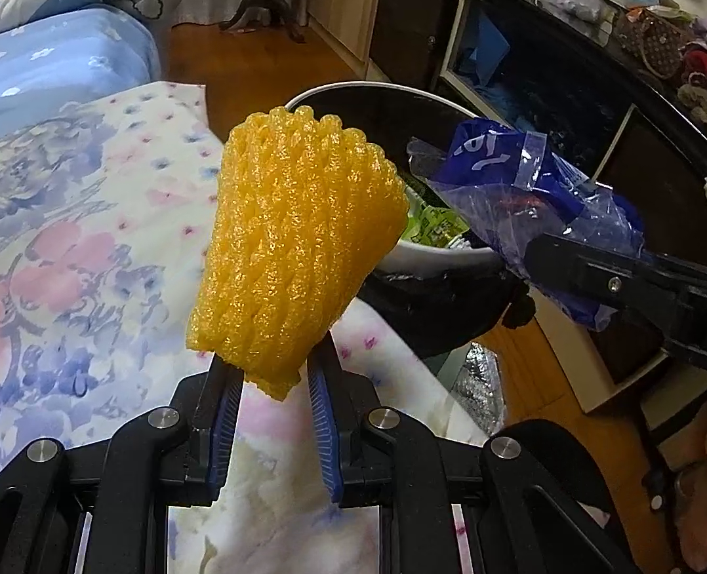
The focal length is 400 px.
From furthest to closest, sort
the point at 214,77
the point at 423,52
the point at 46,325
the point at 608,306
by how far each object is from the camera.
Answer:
the point at 214,77
the point at 423,52
the point at 46,325
the point at 608,306

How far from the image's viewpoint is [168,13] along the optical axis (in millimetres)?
631

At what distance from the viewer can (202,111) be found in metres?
0.343

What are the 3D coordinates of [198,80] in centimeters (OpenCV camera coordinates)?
(-60.2, -83.3, 139.0)

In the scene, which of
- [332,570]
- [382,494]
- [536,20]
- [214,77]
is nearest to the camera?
[382,494]

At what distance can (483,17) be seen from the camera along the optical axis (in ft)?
2.874

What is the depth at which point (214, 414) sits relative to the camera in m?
0.078

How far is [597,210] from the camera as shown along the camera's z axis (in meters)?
0.129

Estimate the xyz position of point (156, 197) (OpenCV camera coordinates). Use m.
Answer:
(-0.127, -0.057, 0.236)

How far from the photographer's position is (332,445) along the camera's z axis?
3.06 inches

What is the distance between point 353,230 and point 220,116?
1.361 metres

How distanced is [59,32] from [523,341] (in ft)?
3.895

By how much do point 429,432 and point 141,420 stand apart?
0.059 meters

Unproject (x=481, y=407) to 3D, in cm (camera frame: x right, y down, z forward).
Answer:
(19.6, 18.0, 56.9)

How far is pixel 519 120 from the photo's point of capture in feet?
2.985

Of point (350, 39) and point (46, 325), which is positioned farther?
point (350, 39)

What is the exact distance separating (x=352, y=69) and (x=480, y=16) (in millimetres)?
856

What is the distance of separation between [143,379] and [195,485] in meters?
0.127

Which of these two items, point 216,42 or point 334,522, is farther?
point 216,42

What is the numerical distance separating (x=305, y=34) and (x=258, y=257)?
2210 millimetres

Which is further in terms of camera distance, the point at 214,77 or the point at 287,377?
the point at 214,77

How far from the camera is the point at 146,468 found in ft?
0.200

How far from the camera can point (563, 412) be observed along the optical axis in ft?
2.785
